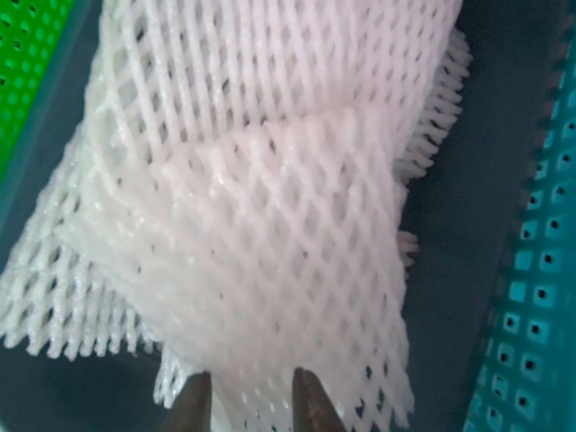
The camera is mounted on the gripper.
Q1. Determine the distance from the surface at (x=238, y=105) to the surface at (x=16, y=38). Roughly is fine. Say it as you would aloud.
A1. Eighty-two millimetres.

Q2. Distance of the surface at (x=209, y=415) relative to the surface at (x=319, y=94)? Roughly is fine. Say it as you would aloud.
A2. Ninety-four millimetres.

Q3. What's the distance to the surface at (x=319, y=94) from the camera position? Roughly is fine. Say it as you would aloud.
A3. One hundred four millimetres.

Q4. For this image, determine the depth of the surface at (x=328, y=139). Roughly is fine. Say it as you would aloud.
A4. Ninety-four millimetres.

